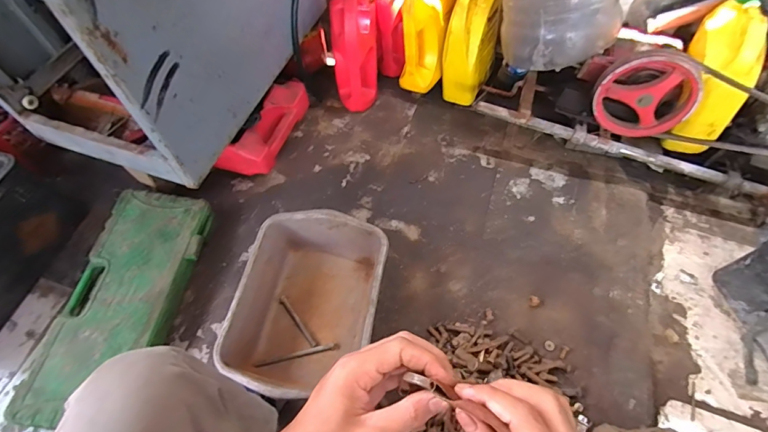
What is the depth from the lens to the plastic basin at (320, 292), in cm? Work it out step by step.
Edge pixels: (341, 212), (270, 397)
Physical size across the view ≈ 39.9 cm
Size in pixels = √((341 − 270)² + (397 − 212)²) = 198 px
Focal length ≈ 400 px
Depth = focal length × physical size ÷ size in pixels = 400 × 39.9 ÷ 198 = 80.6 cm
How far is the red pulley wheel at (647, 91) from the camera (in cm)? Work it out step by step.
Edge pixels: (593, 93), (702, 93)
Physical size across the view ≈ 23.3 cm
Size in pixels = 702 − 593 = 109 px
Depth = focal length × physical size ÷ size in pixels = 400 × 23.3 ÷ 109 = 85.5 cm
